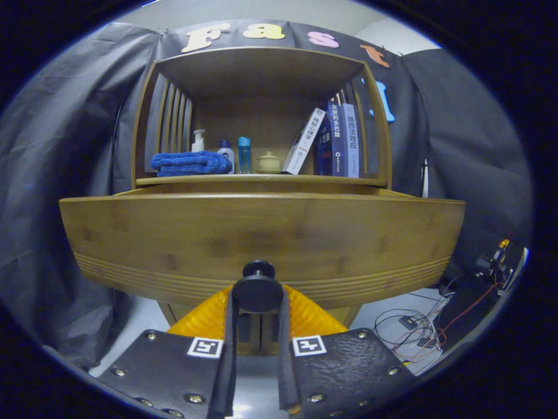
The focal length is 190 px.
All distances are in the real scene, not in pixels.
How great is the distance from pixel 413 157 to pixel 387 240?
96.6 cm

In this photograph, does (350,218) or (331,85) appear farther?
(331,85)

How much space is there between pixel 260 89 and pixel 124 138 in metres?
0.60

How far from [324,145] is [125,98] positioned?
2.992 feet

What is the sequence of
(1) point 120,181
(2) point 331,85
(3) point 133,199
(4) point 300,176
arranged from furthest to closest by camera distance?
(1) point 120,181, (2) point 331,85, (4) point 300,176, (3) point 133,199

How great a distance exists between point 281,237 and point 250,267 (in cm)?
3.7

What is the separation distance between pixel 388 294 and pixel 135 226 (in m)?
0.28

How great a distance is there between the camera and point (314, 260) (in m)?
0.16

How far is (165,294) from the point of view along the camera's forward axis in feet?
0.47

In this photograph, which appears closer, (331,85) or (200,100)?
(331,85)

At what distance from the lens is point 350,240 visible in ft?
0.52

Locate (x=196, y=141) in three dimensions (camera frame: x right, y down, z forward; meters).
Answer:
(-0.275, -0.274, 0.572)

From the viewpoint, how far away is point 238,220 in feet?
0.48

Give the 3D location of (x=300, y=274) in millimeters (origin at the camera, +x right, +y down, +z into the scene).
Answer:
(20, 66, 159)

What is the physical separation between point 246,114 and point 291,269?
0.69m

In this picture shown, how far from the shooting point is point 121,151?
56.1cm

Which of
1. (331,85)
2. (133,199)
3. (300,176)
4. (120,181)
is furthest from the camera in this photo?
(120,181)

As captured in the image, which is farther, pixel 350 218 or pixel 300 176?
pixel 300 176

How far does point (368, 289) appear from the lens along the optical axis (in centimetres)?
16.6

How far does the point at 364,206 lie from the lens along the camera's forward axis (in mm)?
155

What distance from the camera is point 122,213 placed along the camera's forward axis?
0.442 feet

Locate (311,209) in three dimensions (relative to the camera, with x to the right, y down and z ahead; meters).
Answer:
(0.026, 0.000, 0.151)

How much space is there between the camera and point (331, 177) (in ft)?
1.21
